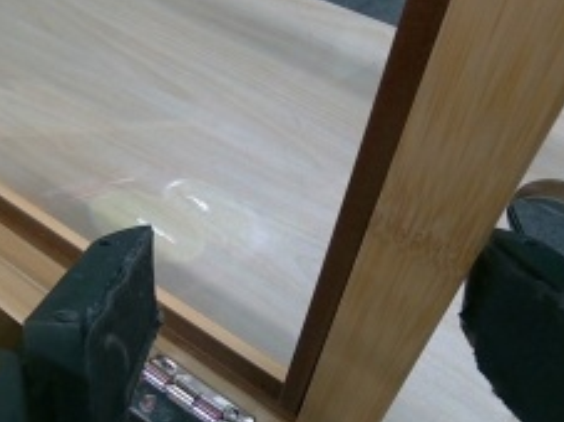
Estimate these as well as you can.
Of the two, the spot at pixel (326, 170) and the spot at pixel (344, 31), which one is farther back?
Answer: The spot at pixel (344, 31).
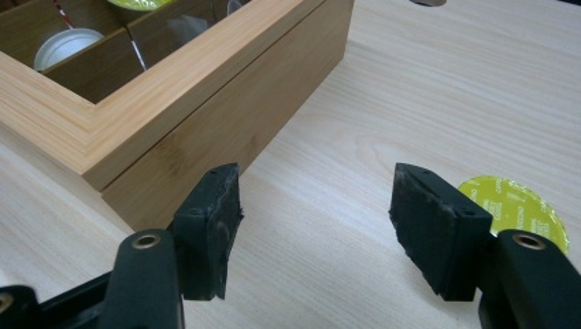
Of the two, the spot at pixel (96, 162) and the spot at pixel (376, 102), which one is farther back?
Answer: The spot at pixel (376, 102).
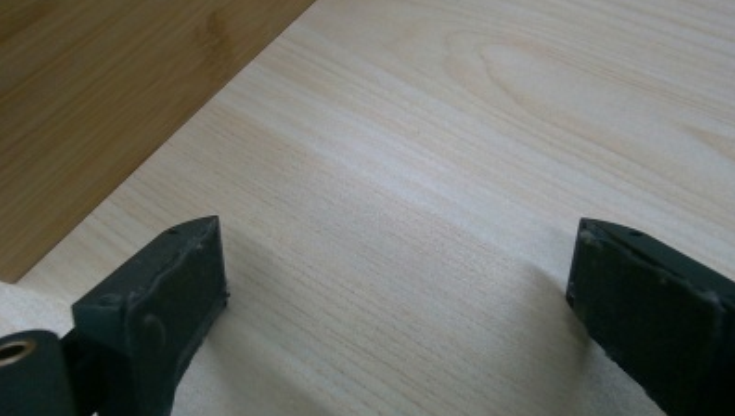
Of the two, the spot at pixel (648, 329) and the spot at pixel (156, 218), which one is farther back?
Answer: The spot at pixel (156, 218).
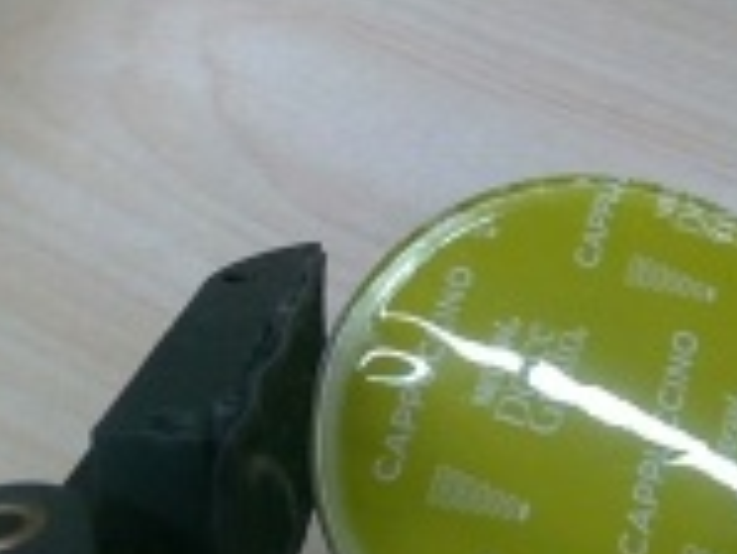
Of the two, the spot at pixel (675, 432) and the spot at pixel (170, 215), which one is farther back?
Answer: The spot at pixel (170, 215).
